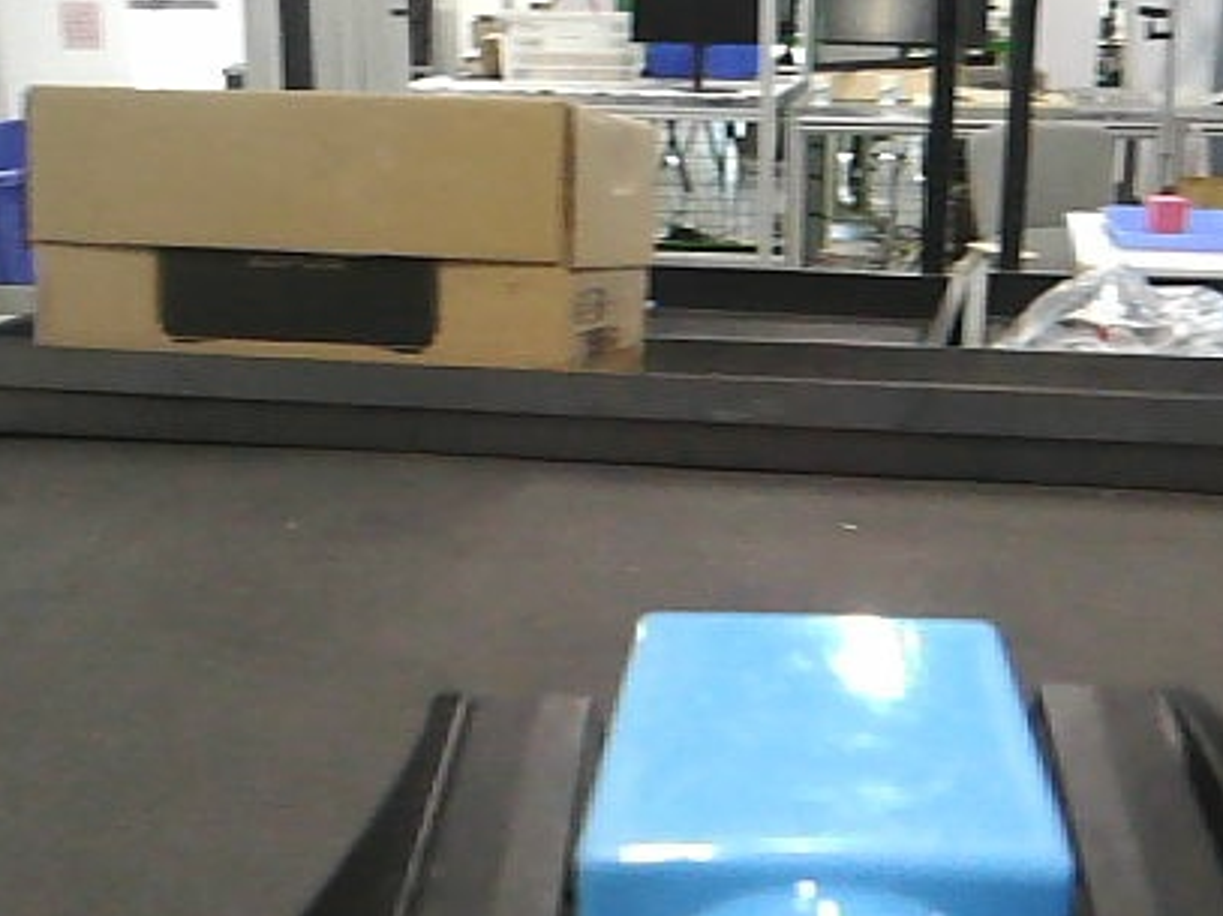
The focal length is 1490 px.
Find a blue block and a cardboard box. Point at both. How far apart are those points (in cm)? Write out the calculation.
Blue block: pixel (824, 872), depth: about 8.4 cm
Cardboard box: pixel (323, 226), depth: about 119.7 cm
Offset in the image plane: about 41.6 cm
Depth offset = 119.7 - 8.4 = 111.3 cm
Straight-line distance = sqrt(offset in the image plane^2 + depth offset^2) = sqrt(41.6^2 + 111.3^2) = 118.8 cm
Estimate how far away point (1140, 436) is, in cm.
112.2
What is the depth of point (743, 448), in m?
1.17
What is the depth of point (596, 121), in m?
1.20
